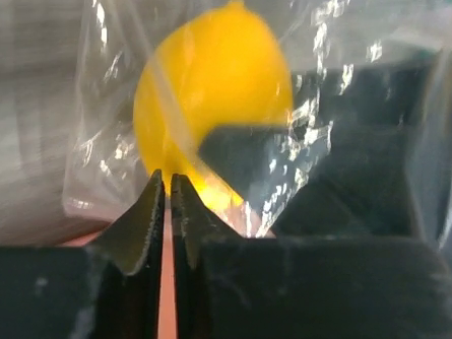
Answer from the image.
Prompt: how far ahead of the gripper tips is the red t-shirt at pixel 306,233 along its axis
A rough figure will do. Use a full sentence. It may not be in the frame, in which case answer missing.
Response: missing

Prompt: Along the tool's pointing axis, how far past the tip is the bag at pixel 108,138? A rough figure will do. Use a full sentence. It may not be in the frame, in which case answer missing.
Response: For the fingertips to be even with the bag at pixel 108,138, the arm must advance 3 cm.

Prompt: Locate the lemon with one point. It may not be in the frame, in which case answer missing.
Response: 209,87

